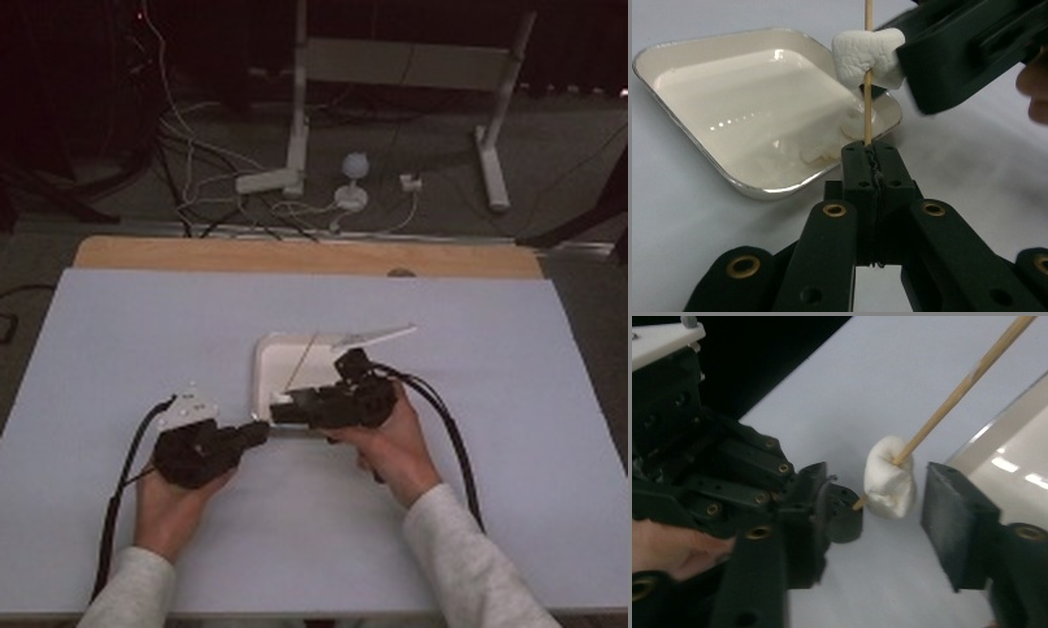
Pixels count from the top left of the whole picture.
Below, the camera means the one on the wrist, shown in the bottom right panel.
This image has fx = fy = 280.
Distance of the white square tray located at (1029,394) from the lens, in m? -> Roughly 0.171 meters
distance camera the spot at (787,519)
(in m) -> Roughly 0.071 meters
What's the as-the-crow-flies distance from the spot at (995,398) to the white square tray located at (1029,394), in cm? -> Roughly 3.3 centimeters
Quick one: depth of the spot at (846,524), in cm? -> Roughly 12.9 centimeters
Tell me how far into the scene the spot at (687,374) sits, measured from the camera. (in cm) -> Roughly 14.0 centimeters
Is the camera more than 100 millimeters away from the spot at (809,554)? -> No
